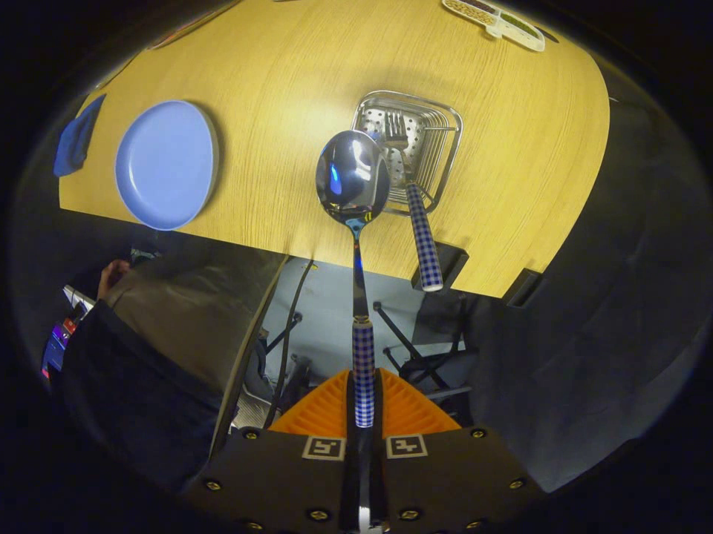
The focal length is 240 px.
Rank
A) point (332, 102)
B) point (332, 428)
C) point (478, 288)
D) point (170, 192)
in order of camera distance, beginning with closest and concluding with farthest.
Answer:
1. point (332, 428)
2. point (332, 102)
3. point (170, 192)
4. point (478, 288)

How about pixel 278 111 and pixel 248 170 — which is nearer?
pixel 278 111

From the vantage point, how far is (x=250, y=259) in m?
0.502

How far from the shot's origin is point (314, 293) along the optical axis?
1213 mm

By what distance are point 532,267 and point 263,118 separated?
18.00 inches

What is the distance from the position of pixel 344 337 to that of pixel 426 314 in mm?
504

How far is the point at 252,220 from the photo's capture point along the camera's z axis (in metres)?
0.291

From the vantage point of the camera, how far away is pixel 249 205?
0.278 m

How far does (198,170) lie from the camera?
23.3 centimetres

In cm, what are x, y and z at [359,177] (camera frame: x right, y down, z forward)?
(0.1, -6.7, 14.9)

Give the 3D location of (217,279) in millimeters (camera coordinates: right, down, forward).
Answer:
(-261, 25, 403)

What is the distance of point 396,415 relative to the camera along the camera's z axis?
82 mm

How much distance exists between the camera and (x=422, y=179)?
25.0 cm

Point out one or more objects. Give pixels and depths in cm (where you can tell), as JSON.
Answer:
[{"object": "spoon", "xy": [353, 177], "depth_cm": 14.9}, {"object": "table", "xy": [272, 81]}, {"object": "wire cutlery holder", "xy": [441, 122]}]

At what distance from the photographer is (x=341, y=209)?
6.42 inches

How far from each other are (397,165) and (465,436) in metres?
0.265

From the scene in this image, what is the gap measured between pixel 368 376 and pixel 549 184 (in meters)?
0.349

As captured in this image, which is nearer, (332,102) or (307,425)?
(307,425)
